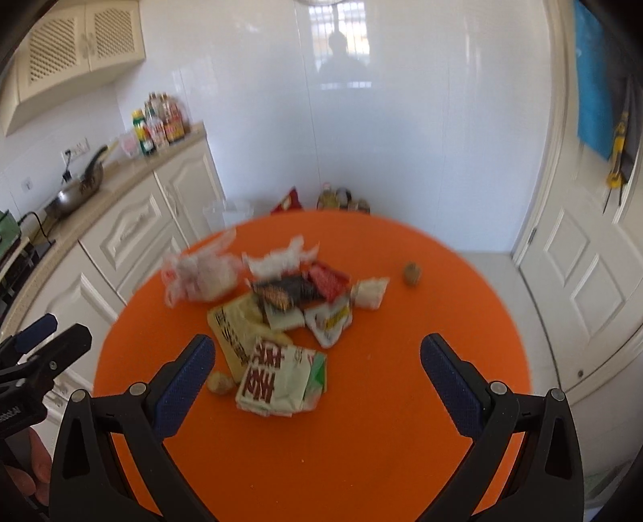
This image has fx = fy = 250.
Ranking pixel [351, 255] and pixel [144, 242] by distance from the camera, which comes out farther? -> pixel [144, 242]
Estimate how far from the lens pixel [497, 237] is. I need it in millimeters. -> around 1159 mm
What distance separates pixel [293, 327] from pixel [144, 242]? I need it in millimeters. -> around 772 mm
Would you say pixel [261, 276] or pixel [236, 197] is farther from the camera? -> pixel [236, 197]
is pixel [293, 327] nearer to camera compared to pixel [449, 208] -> yes
